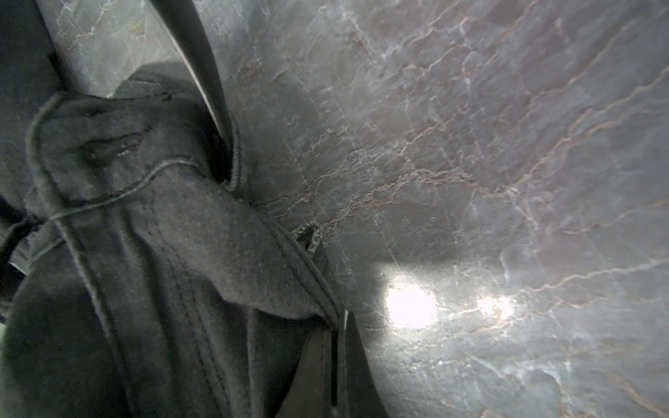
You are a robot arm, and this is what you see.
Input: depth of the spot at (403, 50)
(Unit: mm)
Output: 93 mm
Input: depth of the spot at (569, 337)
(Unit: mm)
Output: 93 mm
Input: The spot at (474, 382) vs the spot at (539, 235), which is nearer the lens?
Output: the spot at (539, 235)
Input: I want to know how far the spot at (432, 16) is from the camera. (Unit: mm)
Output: 87 mm
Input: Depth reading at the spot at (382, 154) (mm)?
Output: 104 mm
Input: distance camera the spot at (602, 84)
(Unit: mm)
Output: 75 mm
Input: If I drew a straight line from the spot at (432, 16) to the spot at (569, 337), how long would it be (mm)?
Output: 128 mm
